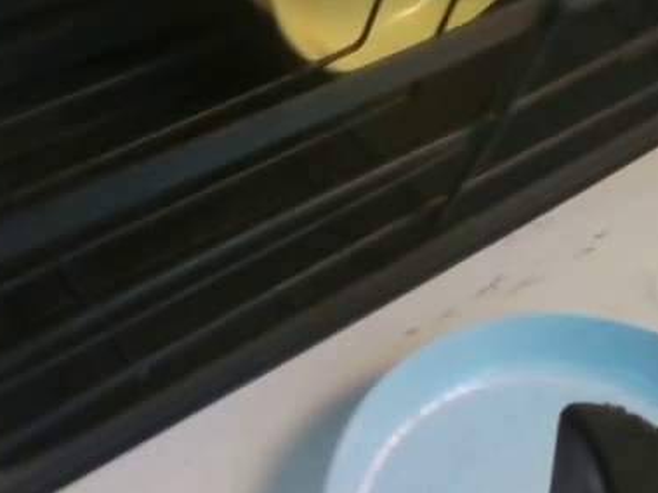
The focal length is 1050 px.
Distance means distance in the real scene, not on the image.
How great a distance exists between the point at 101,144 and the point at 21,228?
17.4 centimetres

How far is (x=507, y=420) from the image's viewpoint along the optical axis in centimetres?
37.5

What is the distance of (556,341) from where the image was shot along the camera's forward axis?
397mm

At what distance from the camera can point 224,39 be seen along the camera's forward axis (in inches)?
18.23

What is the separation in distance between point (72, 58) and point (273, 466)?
0.20 metres

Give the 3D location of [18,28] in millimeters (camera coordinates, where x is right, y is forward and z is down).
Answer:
(-134, 452, -95)

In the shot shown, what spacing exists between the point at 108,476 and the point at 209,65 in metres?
0.19

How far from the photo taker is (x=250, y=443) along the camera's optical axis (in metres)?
0.35

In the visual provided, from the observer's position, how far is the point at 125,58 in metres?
0.45

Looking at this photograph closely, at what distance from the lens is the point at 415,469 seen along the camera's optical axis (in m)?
0.36

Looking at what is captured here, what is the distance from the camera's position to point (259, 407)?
0.36m

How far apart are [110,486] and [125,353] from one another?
4.4 centimetres

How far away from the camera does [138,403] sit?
0.34 meters

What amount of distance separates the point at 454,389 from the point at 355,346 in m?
0.04

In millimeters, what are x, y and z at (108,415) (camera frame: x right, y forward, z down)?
(-70, 333, 54)

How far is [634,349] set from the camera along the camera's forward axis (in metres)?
0.40

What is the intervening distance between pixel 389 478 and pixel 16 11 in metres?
0.26

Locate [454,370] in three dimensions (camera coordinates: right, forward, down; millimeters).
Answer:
(45, 383, 45)
